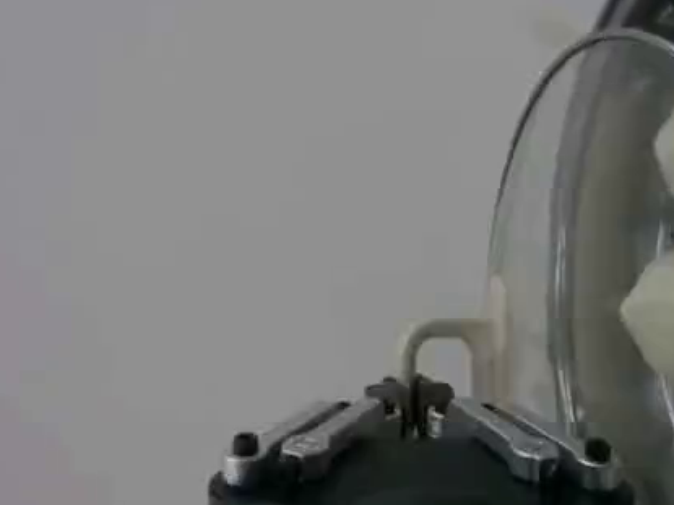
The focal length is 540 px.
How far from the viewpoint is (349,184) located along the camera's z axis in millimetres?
543

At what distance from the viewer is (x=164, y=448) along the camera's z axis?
49.9cm

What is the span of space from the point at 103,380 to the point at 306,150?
0.968 ft

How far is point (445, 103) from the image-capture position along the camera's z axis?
553mm

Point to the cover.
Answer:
[564,262]

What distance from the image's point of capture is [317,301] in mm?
518

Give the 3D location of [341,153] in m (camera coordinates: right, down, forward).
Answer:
(0.006, -0.101, 0.551)

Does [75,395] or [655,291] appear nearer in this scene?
[655,291]

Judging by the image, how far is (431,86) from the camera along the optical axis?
1.834 ft

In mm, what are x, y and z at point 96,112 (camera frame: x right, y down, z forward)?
(-250, -146, 581)

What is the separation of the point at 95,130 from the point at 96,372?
247 mm

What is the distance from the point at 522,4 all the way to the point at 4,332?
0.626 meters

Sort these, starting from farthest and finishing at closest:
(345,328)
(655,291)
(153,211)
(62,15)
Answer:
1. (62,15)
2. (153,211)
3. (345,328)
4. (655,291)

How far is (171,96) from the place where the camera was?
581mm

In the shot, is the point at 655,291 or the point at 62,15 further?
the point at 62,15

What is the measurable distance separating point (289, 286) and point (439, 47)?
0.300m

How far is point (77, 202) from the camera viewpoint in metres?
0.559

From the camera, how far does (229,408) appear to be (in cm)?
50.2
